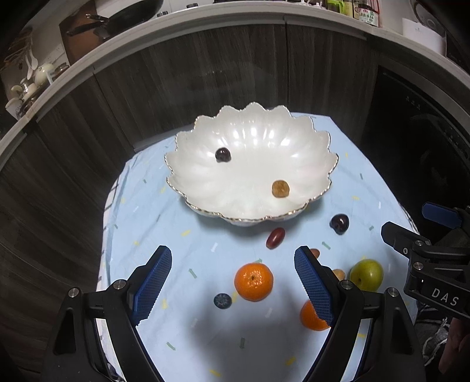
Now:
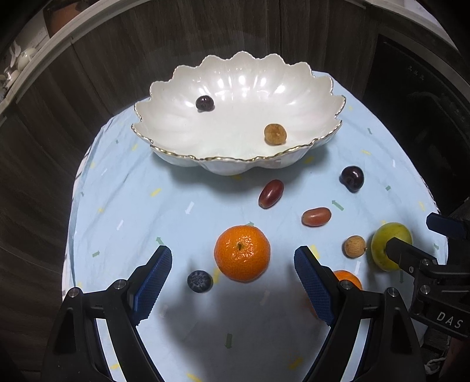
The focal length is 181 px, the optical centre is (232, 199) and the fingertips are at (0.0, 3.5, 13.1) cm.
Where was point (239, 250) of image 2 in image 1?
[252, 280]
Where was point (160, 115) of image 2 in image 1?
[186, 165]
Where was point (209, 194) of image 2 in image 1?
[229, 236]
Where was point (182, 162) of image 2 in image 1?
[209, 215]
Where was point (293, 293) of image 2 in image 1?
[289, 310]
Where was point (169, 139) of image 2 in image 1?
[194, 189]
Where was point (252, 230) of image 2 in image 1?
[261, 266]
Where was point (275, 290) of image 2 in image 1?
[276, 307]
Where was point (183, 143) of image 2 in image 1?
[206, 192]
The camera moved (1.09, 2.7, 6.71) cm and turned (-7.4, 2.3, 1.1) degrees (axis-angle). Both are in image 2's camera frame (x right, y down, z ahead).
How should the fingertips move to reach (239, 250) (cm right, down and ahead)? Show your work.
In image 1: (252, 280)
Lens distortion: small
Without the rotation = (252, 280) rotated by (7.4, -2.3, -1.1) degrees = (245, 253)
Parallax in x = 245 − 239 = 6 px, too small to triangulate
Estimated depth ≈ 13.4 cm
Right of the camera = (x − centre x) × depth ÷ focal length = (239 − 232) × 13.4 ÷ 181 = 0.5 cm
Down from the camera = (y − centre y) × depth ÷ focal length = (250 − 199) × 13.4 ÷ 181 = 3.8 cm
From the fingertips = (right, down, depth) − fingertips = (0.5, 3.8, 13.4) − (0.0, 3.5, 13.1) = (0.5, 0.3, 0.3) cm
Between the fingers? yes
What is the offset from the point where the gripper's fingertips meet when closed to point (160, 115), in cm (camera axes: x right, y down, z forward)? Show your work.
In image 1: (186, 165)
Lens distortion: too large to triangulate
Estimated depth ≈ 23.8 cm
Right of the camera ≈ -11.0 cm
Down from the camera ≈ -12.8 cm
From the fingertips = (right, down, depth) − fingertips = (-11.0, -12.8, 23.8) − (0.0, 3.5, 13.1) = (-11.0, -16.3, 10.7) cm
Between the fingers? no
